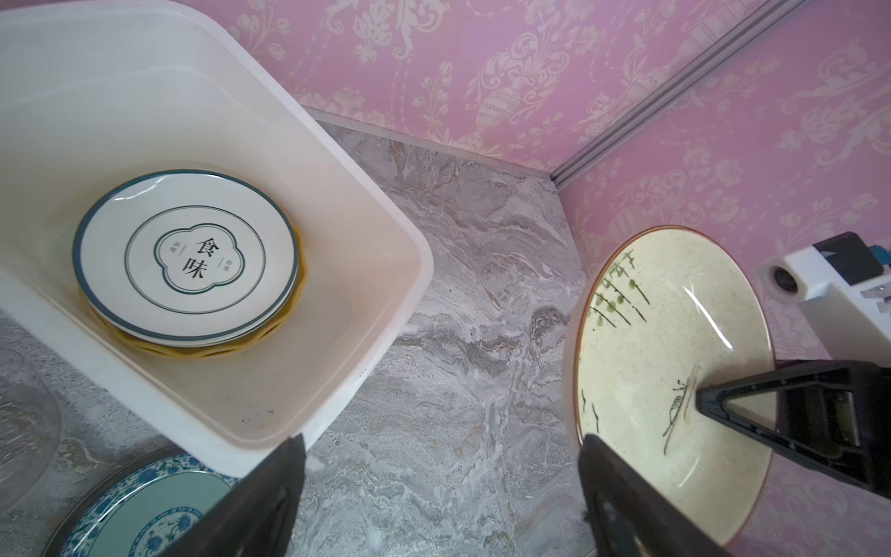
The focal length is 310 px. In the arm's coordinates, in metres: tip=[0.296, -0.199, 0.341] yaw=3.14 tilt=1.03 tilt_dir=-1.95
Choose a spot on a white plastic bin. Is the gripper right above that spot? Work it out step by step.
White plastic bin: at (386, 207)
Spot straight below the gripper: (285, 444)
Gap right in the image ≈ 0.031 m
Gap up in the image ≈ 0.195 m
Image right, in the arm's axes = (cos(yaw), sin(yaw)) = (cos(3.14), sin(3.14)) = (-1.000, 0.002)
Image up, in the arm's axes = (-sin(yaw), cos(yaw)) = (-0.002, -1.000)
Move = gap right × image right + gap up × image up = 0.031 × (-1.000, 0.002) + 0.195 × (-0.002, -1.000) = (-0.031, -0.195) m
New position = tip + move = (0.296, -0.199) + (-0.031, -0.195) = (0.265, -0.394) m
Distance to move = √((-0.031)² + (-0.195)²) = 0.197 m
Lined up (within 0.02 m)? 0.197 ≥ 0.02, so no
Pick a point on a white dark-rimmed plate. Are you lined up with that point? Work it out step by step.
White dark-rimmed plate: at (189, 261)
Spot straight below the gripper: (285, 444)
Gap right in the image ≈ -0.128 m
Gap up in the image ≈ 0.160 m
Image right, in the arm's axes = (cos(yaw), sin(yaw)) = (cos(3.14), sin(3.14)) = (-1.000, 0.002)
Image up, in the arm's axes = (-sin(yaw), cos(yaw)) = (-0.002, -1.000)
Move = gap right × image right + gap up × image up = -0.128 × (-1.000, 0.002) + 0.160 × (-0.002, -1.000) = (0.128, -0.160) m
New position = tip + move = (0.296, -0.199) + (0.128, -0.160) = (0.424, -0.359) m
Distance to move = √(0.128² + (-0.160)²) = 0.205 m
Lined up (within 0.02 m)? 0.205 ≥ 0.02, so no
